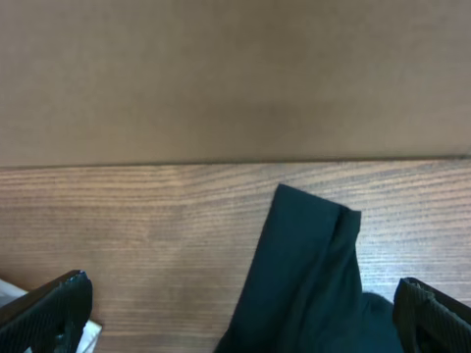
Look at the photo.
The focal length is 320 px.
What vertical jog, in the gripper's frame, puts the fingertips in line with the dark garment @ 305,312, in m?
down: 0.138
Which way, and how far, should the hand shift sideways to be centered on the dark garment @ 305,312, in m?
right: 0.050
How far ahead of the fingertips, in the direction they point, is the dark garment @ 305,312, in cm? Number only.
11.1
